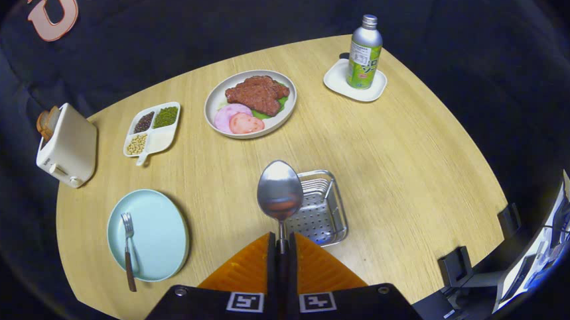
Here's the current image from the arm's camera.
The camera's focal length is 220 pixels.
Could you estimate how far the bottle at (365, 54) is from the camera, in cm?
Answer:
34.6 cm
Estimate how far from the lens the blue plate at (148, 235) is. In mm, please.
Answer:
327 mm
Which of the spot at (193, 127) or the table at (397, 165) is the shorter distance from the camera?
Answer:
the table at (397, 165)
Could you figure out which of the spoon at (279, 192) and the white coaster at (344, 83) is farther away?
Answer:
the white coaster
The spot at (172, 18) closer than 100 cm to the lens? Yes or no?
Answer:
yes
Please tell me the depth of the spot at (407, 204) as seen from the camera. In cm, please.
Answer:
31.0 cm
